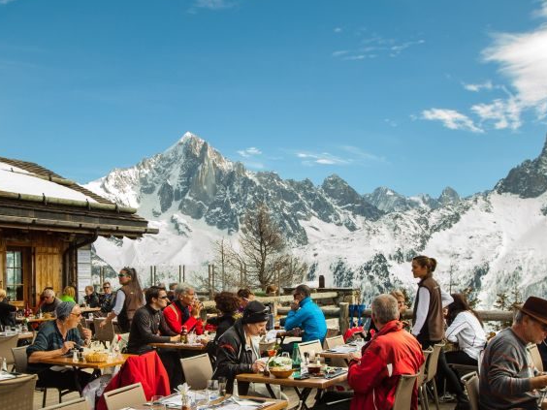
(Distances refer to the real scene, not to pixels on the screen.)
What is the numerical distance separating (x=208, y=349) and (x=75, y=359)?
66.1 inches

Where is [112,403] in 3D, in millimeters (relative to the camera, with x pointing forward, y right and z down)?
(4359, -977, 1212)

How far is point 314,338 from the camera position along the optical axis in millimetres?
8460

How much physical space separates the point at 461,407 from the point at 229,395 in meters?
3.46

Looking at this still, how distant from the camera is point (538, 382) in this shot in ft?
12.7

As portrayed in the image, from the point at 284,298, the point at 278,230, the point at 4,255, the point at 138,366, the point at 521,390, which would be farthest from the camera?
the point at 278,230

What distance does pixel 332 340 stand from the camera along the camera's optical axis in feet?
25.5

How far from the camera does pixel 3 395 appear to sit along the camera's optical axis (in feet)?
17.2

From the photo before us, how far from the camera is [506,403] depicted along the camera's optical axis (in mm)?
4081

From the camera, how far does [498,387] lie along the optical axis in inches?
156

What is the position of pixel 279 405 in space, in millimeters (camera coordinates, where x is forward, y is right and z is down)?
(4624, 44, 1328)

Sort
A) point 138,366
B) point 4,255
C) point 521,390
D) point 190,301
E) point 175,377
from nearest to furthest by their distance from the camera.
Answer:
point 521,390
point 138,366
point 175,377
point 190,301
point 4,255

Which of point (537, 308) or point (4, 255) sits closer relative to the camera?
point (537, 308)

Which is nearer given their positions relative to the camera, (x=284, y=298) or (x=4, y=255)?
(x=4, y=255)

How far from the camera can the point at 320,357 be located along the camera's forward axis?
22.8 feet

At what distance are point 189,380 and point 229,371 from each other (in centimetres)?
32

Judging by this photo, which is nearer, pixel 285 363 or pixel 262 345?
pixel 285 363

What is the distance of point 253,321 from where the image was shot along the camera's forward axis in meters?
5.58

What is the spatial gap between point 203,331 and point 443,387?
11.4 feet

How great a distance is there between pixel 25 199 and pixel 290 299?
793cm

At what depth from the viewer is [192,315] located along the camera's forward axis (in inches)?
408

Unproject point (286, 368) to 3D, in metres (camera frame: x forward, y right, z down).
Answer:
(5.36, 0.10, 1.26)

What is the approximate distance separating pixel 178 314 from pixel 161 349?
40.7 inches
